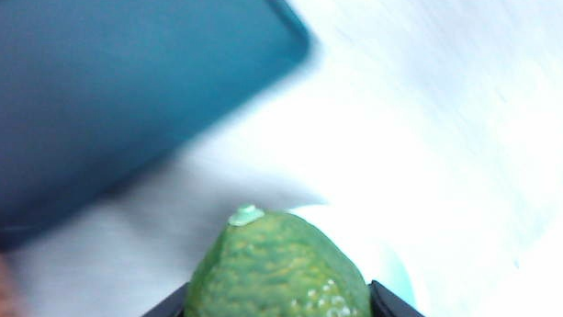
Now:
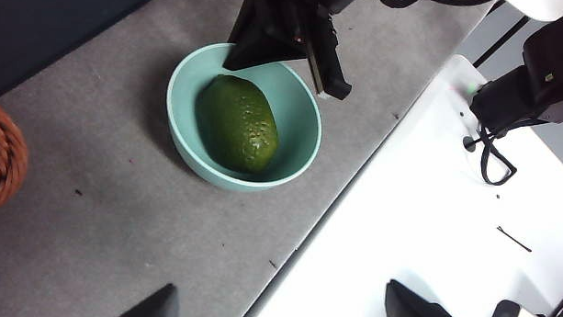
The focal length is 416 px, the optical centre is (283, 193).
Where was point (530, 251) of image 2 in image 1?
out of view
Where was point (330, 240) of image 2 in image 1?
out of view
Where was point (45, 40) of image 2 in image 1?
[101, 168]
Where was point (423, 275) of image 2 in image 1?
out of view
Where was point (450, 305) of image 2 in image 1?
out of view
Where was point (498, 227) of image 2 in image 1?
out of view
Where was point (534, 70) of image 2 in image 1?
out of view
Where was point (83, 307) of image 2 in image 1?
out of view
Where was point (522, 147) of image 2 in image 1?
out of view
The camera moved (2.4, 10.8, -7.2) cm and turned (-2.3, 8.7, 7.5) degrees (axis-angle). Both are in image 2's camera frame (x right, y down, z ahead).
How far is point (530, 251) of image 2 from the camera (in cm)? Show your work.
Same point in image 1: out of view, so can't triangulate
Depth by eye ~ 48.6 cm
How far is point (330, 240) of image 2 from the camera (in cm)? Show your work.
Same point in image 1: out of view, so can't triangulate
Depth by eye ~ 38.0 cm
